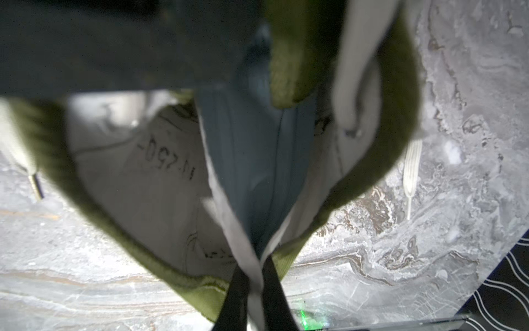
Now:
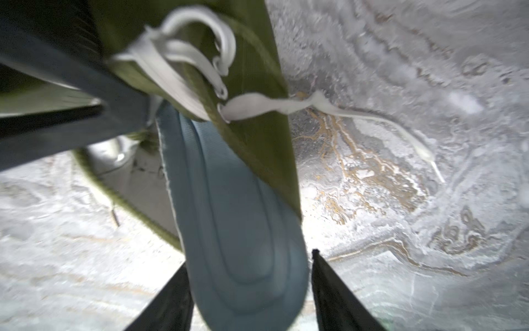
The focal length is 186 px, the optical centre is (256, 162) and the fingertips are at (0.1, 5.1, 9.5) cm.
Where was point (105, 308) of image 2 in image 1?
[3, 297]
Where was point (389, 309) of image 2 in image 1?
[330, 307]
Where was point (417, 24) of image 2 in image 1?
[456, 67]
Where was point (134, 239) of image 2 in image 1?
[67, 218]
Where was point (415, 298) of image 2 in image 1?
[352, 299]
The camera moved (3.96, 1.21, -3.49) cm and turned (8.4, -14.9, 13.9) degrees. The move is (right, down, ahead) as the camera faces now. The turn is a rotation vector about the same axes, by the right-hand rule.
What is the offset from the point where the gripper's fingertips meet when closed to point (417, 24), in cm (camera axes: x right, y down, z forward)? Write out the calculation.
Match in image 1: (456, 67)
Lens distortion: small
With the camera's turn undone = (456, 67) rotated by (-8.4, 14.9, -13.9) degrees = (531, 8)
Disparity in x = 531 - 417 = 114 px
Pixels from centre = 531 - 256 = 275 px
Depth = (focal length · move right - pixels from centre · move ahead) / disparity = (186 · 3.96 - 275 · (-3.49)) / 114 = (736.56 - (-959.75)) / 114 = 1696.31 / 114 = 14.9 cm
Right of the camera ≈ 13.1 cm
Down from the camera ≈ -10.3 cm
Offset = (right, down, depth) - fingertips = (13.1, -10.3, 14.9) - (0.1, 5.1, 9.5) = (13.0, -15.4, 5.4) cm
Would closing now pinch that exact spot? no
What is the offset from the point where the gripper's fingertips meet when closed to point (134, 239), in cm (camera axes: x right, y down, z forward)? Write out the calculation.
Match in image 1: (67, 218)
Lens distortion: small, but non-square pixels can throw off triangulation
Estimated depth ≈ 18.3 cm
Right of the camera ≈ -12.0 cm
Down from the camera ≈ 7.1 cm
Offset = (right, down, depth) - fingertips = (-12.0, 7.1, 18.3) - (0.1, 5.1, 9.5) = (-12.1, 2.0, 8.8) cm
Would closing now pinch that exact spot? no
